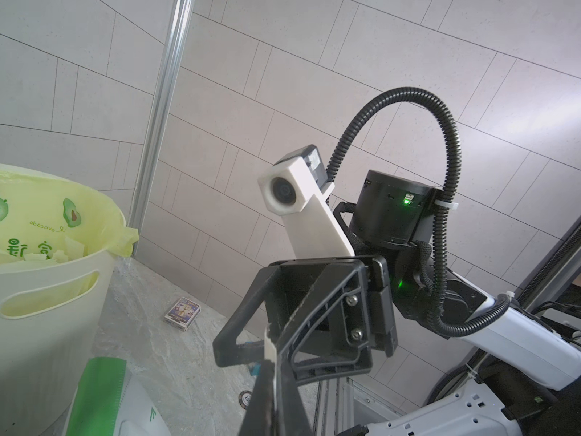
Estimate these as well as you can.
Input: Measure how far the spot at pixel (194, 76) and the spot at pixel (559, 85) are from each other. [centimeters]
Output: roughly 79.2cm
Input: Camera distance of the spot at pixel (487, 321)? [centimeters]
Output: roughly 25.7cm
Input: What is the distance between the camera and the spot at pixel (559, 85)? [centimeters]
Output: roughly 50.9cm
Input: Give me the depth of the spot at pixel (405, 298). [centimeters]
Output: roughly 25.1cm
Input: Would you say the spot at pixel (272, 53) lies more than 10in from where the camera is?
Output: yes
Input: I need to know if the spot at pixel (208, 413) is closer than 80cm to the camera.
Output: yes
